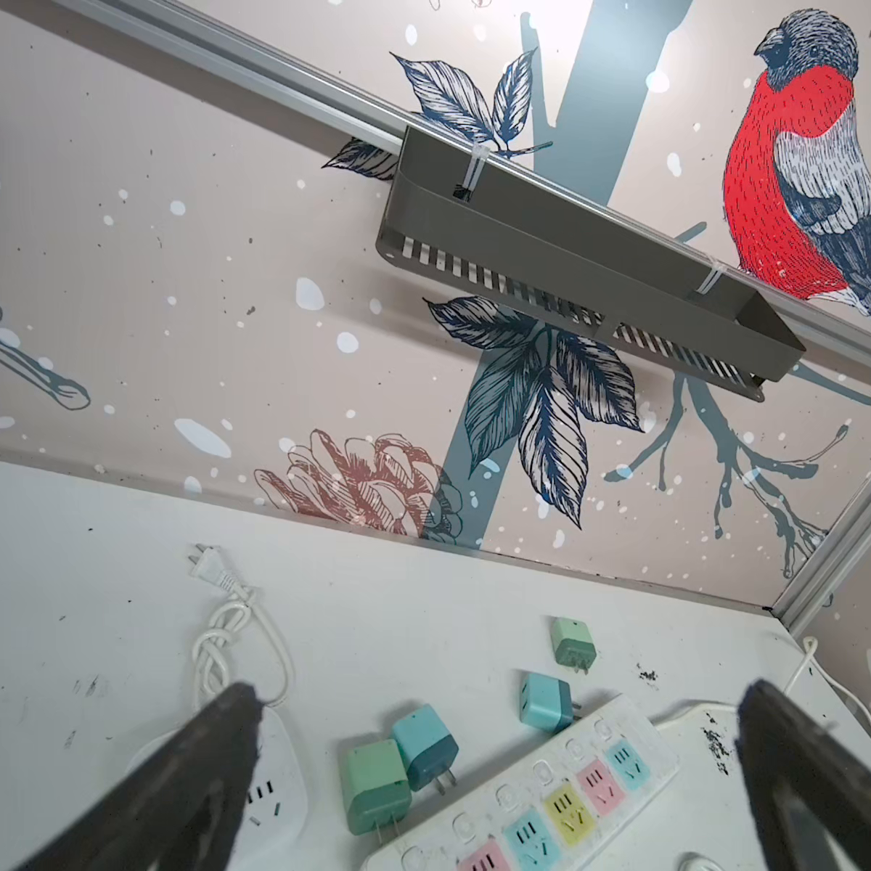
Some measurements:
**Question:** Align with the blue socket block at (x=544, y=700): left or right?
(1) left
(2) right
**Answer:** 2

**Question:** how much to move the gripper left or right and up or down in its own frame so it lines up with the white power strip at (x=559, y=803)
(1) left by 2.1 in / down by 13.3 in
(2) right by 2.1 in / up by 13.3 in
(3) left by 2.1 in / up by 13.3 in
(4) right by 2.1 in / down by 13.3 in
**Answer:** 4

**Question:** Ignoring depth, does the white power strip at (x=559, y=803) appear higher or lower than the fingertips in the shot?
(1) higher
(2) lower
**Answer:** 2

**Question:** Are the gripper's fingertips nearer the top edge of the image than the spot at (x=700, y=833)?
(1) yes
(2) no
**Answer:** 1

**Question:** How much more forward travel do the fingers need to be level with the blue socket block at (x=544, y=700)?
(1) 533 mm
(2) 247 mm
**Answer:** 2

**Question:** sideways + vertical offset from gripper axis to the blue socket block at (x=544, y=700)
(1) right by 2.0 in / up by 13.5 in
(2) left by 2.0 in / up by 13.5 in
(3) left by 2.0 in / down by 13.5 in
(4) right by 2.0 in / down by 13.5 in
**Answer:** 4

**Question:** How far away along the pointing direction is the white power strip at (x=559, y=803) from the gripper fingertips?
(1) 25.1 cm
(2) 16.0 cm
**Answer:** 2

